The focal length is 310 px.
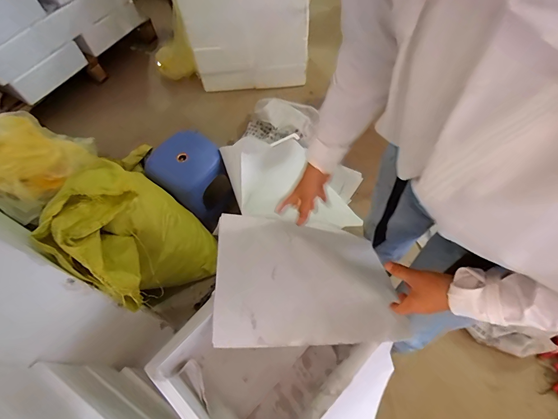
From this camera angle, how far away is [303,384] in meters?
0.647

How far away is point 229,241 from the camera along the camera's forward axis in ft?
2.207

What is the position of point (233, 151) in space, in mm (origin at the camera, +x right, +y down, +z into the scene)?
(-181, -230, 1216)

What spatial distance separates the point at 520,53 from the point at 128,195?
0.726 m

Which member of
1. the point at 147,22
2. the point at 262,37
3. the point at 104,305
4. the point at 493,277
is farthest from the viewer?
the point at 147,22

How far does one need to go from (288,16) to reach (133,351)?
167.4 centimetres

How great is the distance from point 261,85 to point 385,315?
1.509 metres

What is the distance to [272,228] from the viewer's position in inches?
27.69

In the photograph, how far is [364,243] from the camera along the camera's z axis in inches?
30.31

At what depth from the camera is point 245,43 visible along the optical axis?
1.599 m

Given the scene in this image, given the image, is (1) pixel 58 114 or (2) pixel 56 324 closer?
(2) pixel 56 324

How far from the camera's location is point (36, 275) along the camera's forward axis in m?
0.535

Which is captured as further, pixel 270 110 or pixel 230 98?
pixel 230 98

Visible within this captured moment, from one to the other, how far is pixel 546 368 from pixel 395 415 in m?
0.519

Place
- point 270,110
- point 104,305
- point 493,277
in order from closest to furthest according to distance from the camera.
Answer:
point 493,277 → point 104,305 → point 270,110

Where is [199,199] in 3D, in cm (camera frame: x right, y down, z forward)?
(-29.6, -3.6, 114.7)

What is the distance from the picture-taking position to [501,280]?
35.7 centimetres

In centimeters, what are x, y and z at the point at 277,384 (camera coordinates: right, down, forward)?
(-0.3, 36.7, 64.7)

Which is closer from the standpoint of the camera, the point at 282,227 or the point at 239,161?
the point at 282,227

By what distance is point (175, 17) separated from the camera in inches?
58.00

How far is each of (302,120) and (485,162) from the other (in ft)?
4.344

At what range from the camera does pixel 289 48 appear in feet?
5.592

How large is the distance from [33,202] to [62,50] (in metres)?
1.088
